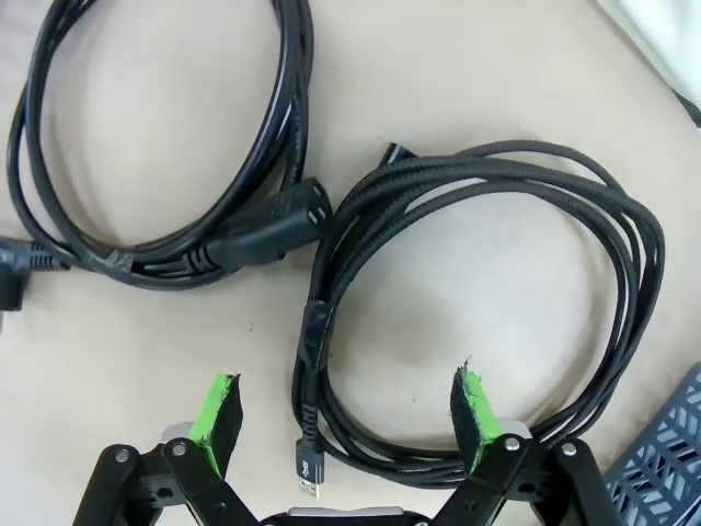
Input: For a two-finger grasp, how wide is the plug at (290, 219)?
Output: About 0.8 inches across.
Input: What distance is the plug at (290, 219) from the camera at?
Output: Close to 4.8 inches.
